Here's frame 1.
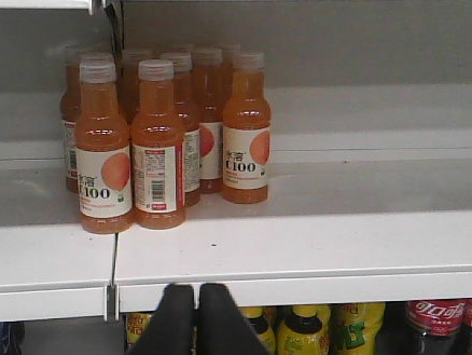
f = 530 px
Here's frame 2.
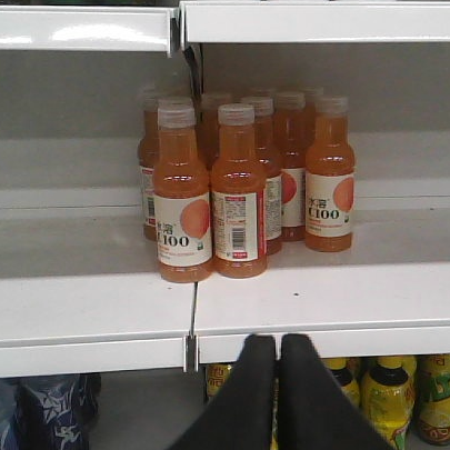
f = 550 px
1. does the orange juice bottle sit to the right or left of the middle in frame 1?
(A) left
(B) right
(A) left
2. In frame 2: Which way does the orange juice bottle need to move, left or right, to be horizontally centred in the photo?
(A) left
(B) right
(A) left
